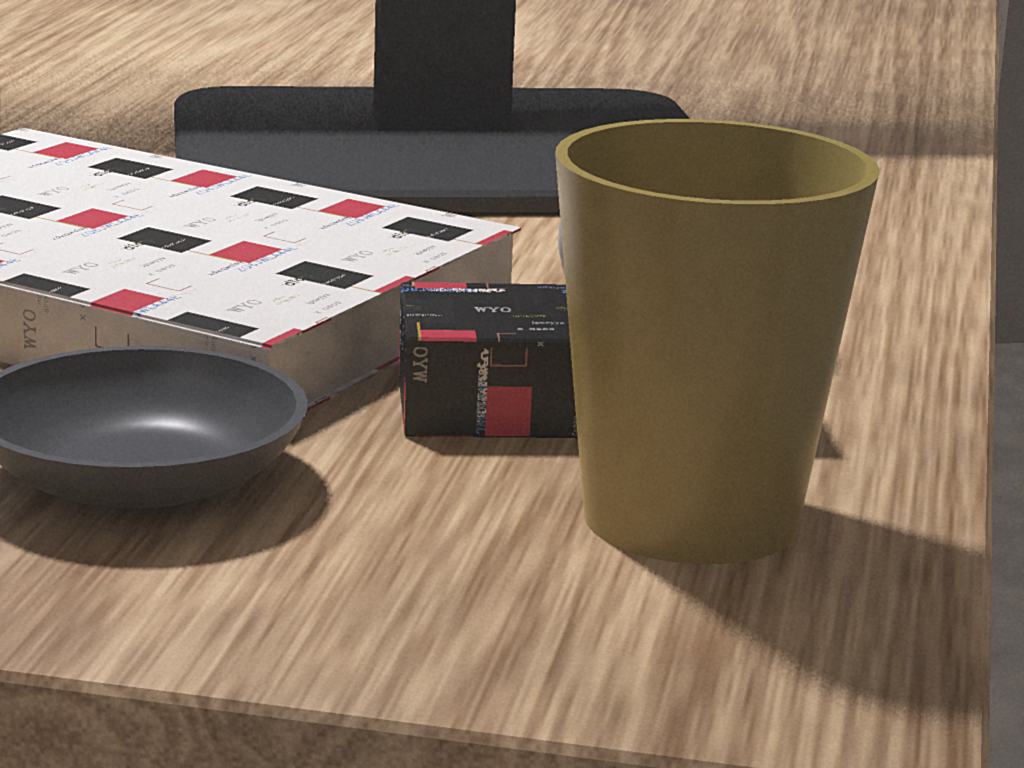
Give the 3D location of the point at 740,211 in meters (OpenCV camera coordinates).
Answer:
(0.055, -0.041, 0.574)

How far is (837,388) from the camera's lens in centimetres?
74.7

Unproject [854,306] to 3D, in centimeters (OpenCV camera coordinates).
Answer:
(11.8, -2.7, 82.5)

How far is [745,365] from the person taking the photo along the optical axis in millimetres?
593

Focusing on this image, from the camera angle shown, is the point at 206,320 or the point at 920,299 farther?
the point at 920,299

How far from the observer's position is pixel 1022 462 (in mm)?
2809

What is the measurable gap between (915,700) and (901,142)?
52.6 centimetres

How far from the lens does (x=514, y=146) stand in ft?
3.181

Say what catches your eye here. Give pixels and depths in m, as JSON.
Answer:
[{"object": "bowl", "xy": [144, 423], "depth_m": 0.682}]

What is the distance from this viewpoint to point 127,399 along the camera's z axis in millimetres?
686

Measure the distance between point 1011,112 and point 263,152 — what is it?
2292 mm

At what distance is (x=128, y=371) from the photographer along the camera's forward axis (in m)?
0.688

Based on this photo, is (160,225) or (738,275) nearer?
(738,275)

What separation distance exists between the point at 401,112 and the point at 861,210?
1.363ft

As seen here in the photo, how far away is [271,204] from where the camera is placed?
0.820 meters

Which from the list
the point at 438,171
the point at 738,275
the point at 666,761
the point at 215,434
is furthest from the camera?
the point at 438,171

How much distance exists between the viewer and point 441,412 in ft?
2.269

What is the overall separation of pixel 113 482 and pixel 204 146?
1.183 feet
